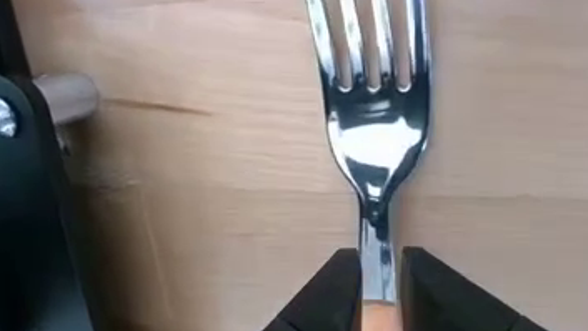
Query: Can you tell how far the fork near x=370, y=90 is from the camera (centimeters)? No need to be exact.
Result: Roughly 11cm from the viewpoint.
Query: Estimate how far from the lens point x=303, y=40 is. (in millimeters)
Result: 116mm.
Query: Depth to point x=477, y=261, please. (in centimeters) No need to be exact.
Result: 12cm.
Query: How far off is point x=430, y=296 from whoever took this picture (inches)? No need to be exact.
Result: Somewhere near 3in.
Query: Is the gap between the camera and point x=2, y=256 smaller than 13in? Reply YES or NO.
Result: YES.
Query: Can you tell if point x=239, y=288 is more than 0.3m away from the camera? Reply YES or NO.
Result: NO.
